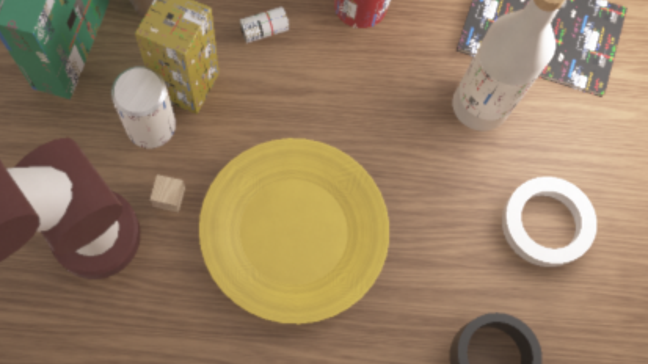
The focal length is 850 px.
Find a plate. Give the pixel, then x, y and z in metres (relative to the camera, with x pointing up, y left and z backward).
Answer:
(294, 231), at (-0.063, 0.039, -1.090)

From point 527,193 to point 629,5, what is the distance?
1.086ft

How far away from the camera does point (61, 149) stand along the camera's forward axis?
0.876 meters

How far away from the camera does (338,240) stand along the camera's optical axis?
1.090m

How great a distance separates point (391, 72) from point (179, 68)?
312 millimetres

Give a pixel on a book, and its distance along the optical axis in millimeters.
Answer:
(573, 27), 1194 millimeters

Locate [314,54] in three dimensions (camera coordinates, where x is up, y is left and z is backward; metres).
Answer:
(0.176, 0.014, -1.169)

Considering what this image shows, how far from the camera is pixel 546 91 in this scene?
1175 millimetres

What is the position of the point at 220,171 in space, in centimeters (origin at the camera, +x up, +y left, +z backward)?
(1.3, 13.4, -108.7)

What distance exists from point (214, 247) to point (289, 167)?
0.474 ft

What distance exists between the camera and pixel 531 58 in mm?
960

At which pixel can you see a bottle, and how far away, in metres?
(509, 60), 0.966 metres

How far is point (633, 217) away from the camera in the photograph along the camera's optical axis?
113.0cm

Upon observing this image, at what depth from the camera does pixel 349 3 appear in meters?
1.128

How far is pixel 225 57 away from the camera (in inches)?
45.65

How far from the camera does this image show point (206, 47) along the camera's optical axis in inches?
40.60

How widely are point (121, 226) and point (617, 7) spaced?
73.6 centimetres
